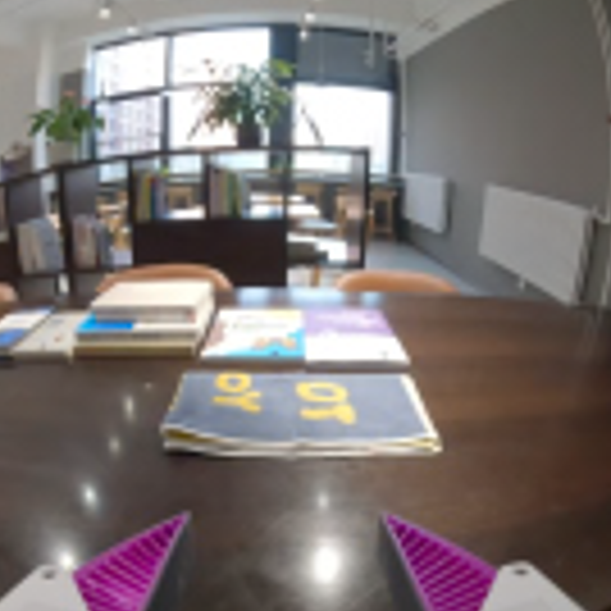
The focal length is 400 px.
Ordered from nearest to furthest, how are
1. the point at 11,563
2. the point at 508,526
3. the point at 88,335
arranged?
the point at 11,563 → the point at 508,526 → the point at 88,335

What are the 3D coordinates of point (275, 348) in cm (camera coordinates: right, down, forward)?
(-5.3, 7.7, 71.8)

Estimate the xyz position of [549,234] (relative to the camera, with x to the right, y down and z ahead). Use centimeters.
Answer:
(182.1, -59.3, 254.7)

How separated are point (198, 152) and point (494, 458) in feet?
5.683

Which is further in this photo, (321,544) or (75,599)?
(321,544)

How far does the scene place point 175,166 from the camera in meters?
5.572

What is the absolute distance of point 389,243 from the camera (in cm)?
605.2

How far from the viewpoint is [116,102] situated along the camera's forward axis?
17.554 feet

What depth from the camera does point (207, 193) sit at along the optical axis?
5.808 feet

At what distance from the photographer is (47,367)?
649mm

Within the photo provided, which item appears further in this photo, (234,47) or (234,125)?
(234,47)

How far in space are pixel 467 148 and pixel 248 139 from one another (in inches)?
122.41

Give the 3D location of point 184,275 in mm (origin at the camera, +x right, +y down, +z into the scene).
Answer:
(-352, -94, 1140)

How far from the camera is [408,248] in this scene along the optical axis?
5.840 meters

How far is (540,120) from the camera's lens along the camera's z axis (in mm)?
2552

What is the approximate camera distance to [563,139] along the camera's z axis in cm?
231.5

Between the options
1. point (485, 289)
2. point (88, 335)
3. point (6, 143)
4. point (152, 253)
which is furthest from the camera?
point (6, 143)

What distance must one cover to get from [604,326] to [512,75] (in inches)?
116.09

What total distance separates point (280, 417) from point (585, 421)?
1.744 feet

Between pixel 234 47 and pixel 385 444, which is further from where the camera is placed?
pixel 234 47

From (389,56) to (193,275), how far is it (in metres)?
6.124

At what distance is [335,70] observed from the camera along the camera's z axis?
5.500m

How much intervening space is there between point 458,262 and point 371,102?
3114 mm
